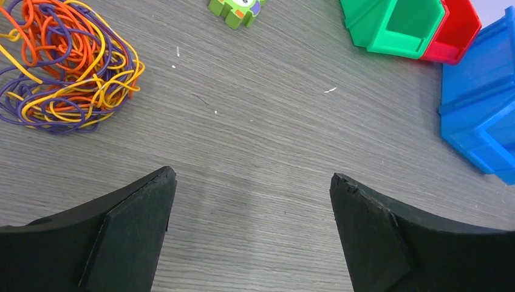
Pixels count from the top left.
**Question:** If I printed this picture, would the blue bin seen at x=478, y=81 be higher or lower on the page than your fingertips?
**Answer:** higher

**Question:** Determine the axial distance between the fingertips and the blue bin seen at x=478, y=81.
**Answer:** 25.5 centimetres

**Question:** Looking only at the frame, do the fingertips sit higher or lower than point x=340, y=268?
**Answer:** higher

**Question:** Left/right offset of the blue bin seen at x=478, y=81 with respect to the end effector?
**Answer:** 34.9 centimetres right

